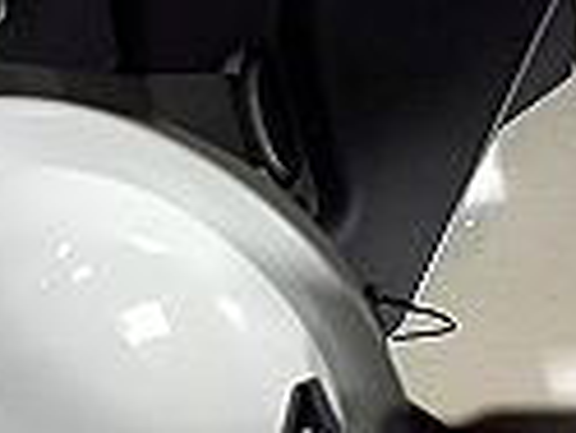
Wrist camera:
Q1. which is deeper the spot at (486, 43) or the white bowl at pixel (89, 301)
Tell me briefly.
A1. The spot at (486, 43) is the farther one.

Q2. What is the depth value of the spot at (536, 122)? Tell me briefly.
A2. 592 millimetres from the camera.

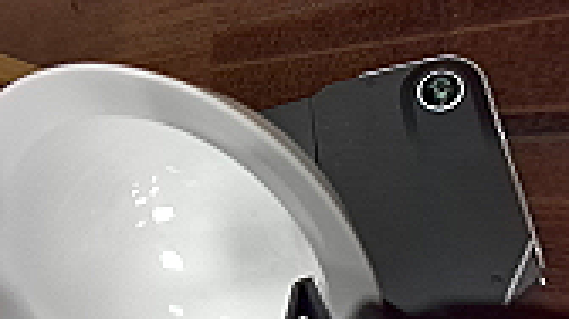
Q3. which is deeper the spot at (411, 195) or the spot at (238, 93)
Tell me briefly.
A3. The spot at (238, 93) is the farther one.

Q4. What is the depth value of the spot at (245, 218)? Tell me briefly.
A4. 148 millimetres from the camera.

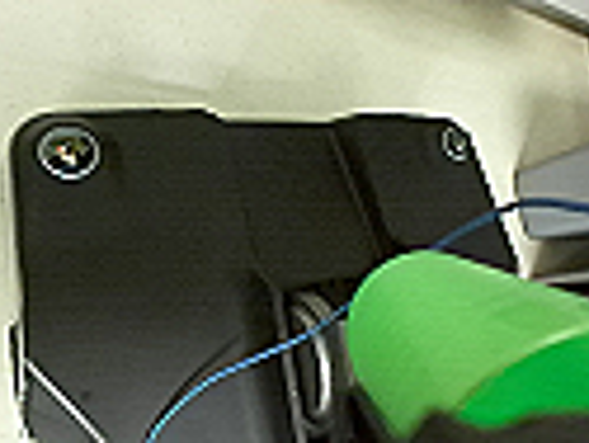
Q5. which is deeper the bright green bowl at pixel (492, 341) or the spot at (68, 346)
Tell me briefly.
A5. The spot at (68, 346) is the farther one.

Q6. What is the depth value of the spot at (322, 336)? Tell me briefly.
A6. 366 millimetres from the camera.

